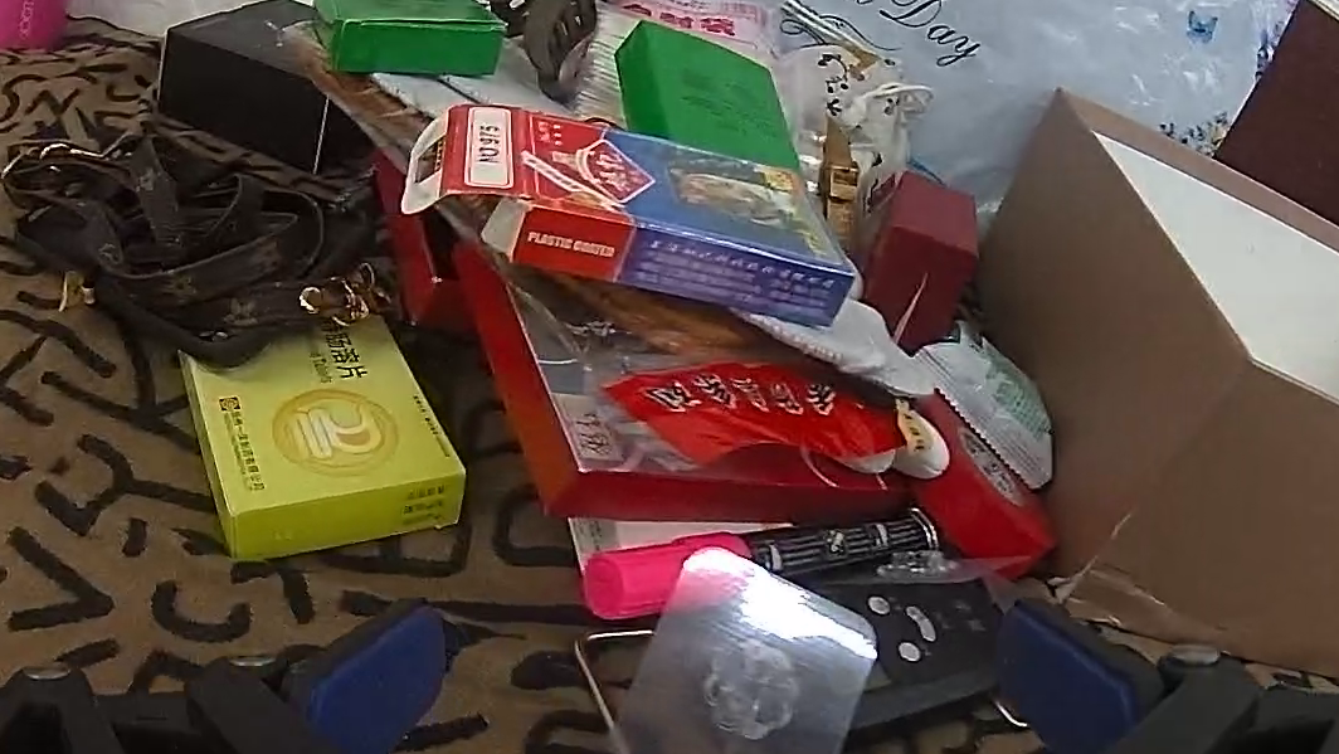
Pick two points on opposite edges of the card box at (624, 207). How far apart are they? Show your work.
Actual size: about 11.4 cm
Opposite edges: (412, 161), (843, 255)
Apparent size = sqrt((843 - 412)^2 + (255 - 161)^2) = 441 px
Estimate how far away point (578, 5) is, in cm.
34.5
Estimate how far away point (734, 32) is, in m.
0.373
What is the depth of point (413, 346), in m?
0.297
